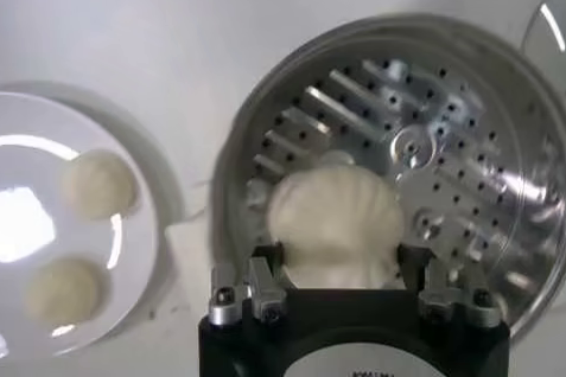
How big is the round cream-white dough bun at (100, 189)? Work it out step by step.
Physical span ≈ 7.7 cm
Edges: (87, 151), (109, 215)
Apparent span = √((109 − 87)² + (215 − 151)²) = 68 px
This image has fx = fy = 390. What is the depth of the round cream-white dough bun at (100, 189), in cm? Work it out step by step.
Depth = focal length × physical span ÷ apparent span = 390 × 7.7 ÷ 68 = 44.2 cm
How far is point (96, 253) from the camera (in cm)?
47.8
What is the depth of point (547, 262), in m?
0.33
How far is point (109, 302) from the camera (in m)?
0.48
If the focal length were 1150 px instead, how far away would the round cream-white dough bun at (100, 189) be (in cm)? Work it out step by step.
Depth = focal length × physical span ÷ apparent span = 1150 × 7.7 ÷ 68 = 130.2 cm
